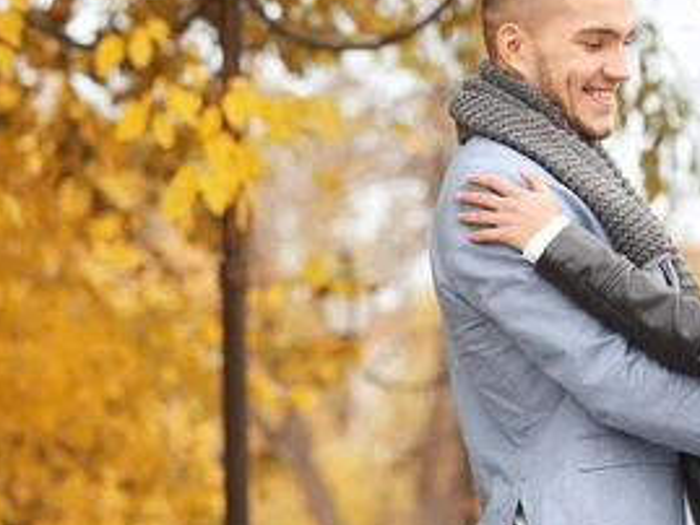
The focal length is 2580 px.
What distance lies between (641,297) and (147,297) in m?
10.7

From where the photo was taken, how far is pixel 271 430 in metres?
23.0

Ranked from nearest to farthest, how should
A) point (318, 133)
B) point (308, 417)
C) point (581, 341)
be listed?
point (581, 341) → point (318, 133) → point (308, 417)

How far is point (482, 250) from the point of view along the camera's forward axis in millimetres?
3797

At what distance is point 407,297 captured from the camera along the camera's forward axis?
1151 inches

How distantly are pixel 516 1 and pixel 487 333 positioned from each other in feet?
1.70

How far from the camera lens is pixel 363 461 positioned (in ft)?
146

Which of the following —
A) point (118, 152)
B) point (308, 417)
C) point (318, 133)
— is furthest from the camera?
point (308, 417)

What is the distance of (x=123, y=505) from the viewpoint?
16.9 meters

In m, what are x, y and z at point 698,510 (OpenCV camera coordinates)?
(0.52, 0.37, 3.80)

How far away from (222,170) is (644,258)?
356 cm

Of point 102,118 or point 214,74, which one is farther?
point 102,118

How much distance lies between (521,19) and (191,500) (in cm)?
1219

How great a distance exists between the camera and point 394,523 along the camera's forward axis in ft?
137

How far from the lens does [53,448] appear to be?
14007mm

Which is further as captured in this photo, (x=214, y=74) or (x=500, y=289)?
(x=214, y=74)

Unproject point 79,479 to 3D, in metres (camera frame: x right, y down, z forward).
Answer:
(-1.54, 1.24, 14.81)

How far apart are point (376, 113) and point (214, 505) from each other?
6.59 m

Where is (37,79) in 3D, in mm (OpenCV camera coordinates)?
(-1420, -835, 11902)

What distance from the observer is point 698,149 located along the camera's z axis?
995 cm

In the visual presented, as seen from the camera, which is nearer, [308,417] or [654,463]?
[654,463]

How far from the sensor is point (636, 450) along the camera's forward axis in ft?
12.4

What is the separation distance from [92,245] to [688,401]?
29.7 ft
